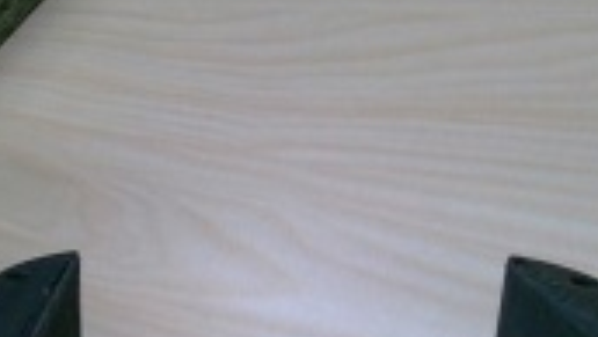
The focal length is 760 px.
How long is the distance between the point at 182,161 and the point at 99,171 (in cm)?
4.3

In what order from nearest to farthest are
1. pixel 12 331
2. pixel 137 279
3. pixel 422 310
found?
pixel 12 331
pixel 422 310
pixel 137 279

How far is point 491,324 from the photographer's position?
0.22 metres

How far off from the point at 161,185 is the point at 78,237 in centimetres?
4.1

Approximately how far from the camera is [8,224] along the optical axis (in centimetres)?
32.9

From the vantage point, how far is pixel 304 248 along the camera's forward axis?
10.40 inches

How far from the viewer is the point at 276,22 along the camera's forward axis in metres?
0.36

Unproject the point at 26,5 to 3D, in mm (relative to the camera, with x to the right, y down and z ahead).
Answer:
(-167, -100, 458)

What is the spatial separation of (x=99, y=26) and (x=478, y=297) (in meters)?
0.28

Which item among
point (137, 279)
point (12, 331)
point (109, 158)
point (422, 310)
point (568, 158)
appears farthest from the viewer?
point (109, 158)

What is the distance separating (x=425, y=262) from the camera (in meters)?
0.24

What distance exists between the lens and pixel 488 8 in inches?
12.48

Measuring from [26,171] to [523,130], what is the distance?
0.22 meters

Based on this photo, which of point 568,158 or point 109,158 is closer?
point 568,158

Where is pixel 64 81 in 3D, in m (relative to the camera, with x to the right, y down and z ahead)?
(-0.124, -0.046, 0.394)

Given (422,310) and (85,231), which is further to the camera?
(85,231)

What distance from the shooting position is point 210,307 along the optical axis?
0.26m

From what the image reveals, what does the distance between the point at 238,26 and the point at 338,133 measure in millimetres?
103

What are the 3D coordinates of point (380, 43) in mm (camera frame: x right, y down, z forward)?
(33, -51, 325)

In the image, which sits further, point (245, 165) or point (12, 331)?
point (245, 165)

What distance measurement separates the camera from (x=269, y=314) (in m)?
0.25

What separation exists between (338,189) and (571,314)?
196mm

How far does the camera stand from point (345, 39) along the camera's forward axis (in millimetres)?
335
